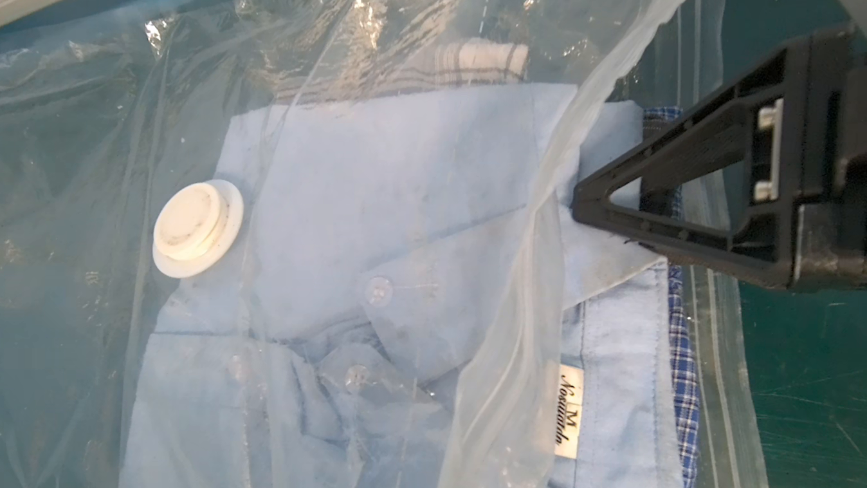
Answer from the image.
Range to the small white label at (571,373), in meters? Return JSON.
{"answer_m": 0.169}
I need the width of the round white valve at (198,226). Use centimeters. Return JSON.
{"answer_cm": 5.4}
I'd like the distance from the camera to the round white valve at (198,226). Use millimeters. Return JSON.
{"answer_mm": 212}
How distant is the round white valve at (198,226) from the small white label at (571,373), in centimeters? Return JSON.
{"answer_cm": 18.4}
